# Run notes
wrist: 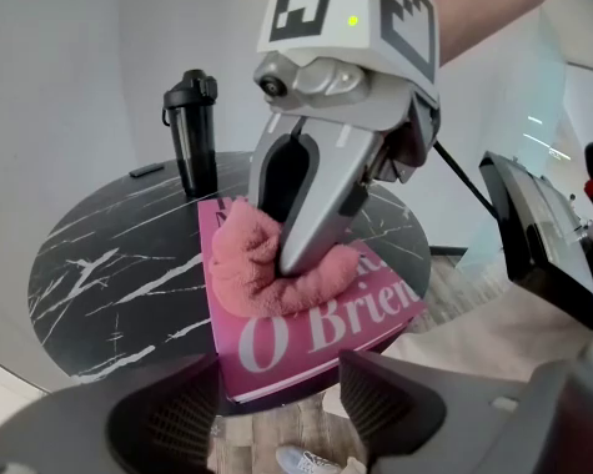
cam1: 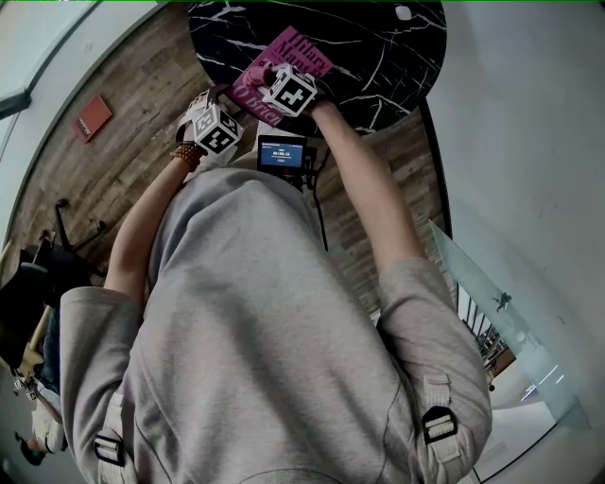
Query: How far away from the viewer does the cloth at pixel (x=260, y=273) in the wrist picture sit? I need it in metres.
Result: 0.119
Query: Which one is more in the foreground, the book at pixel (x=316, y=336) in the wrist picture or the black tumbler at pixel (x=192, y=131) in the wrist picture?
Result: book
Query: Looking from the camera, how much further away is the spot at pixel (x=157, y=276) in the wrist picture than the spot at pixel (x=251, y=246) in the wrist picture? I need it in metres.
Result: 0.042
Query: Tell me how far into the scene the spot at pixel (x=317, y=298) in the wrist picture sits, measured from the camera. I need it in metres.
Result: 0.131
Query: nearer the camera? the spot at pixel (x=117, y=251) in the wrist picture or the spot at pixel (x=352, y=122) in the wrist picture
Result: spot at pixel (x=352, y=122) in the wrist picture
